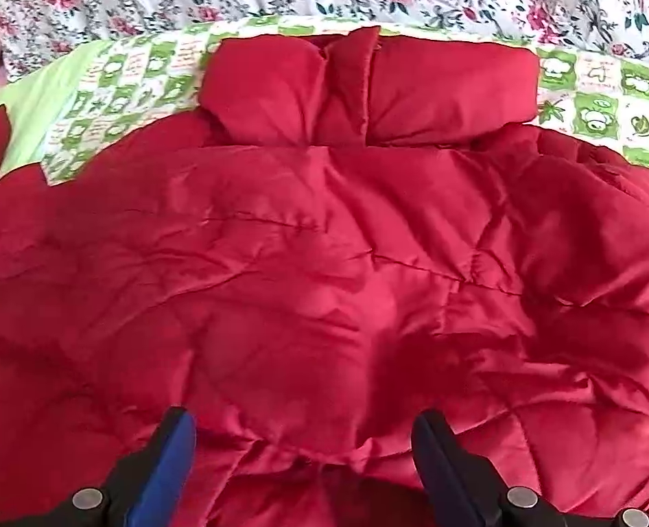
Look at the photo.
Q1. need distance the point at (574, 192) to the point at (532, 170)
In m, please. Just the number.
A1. 0.024

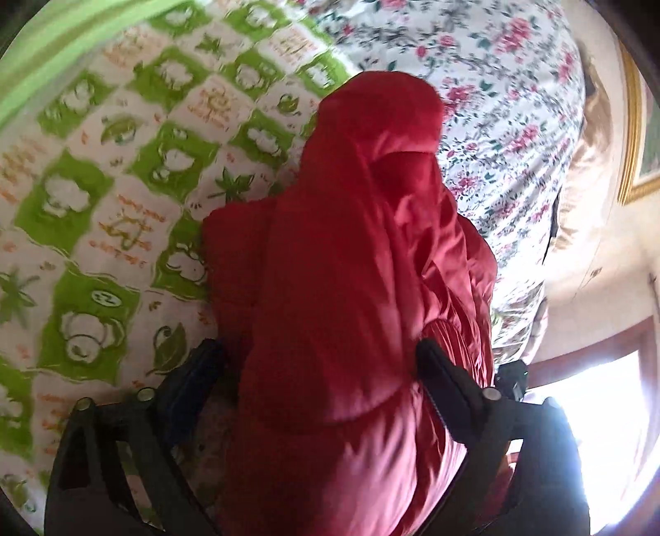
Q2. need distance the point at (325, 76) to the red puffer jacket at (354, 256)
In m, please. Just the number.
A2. 0.185

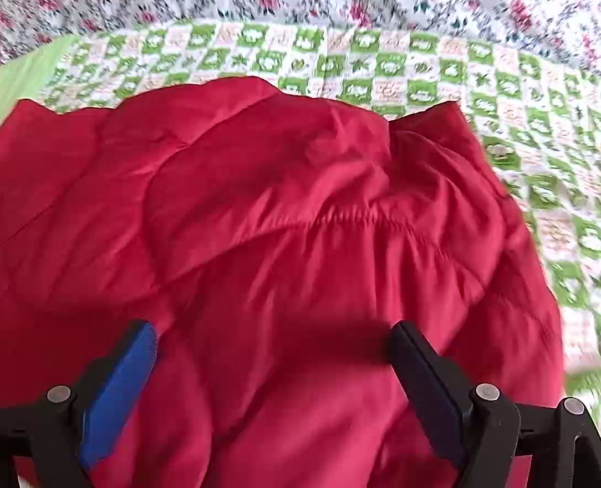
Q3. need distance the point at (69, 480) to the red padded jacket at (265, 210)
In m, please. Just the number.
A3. 0.128

